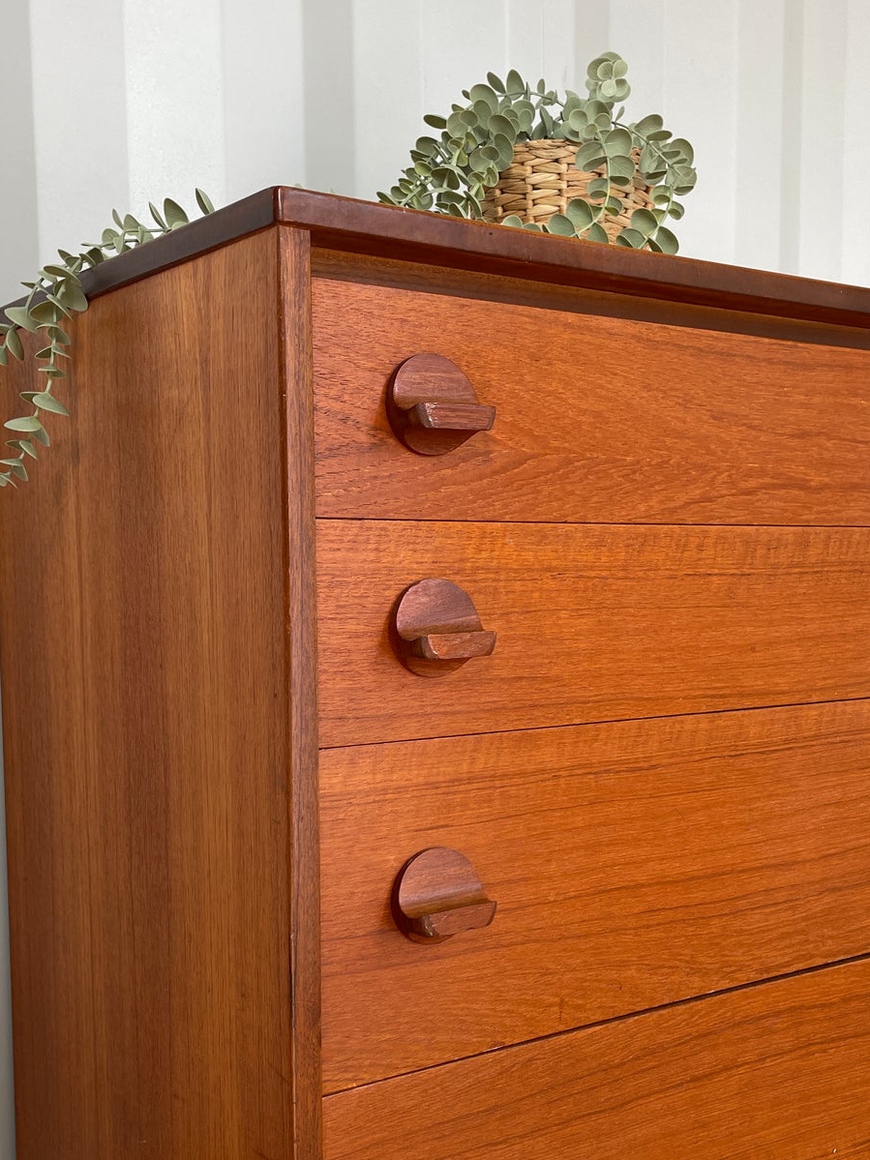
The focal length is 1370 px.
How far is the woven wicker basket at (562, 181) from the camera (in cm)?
106.2
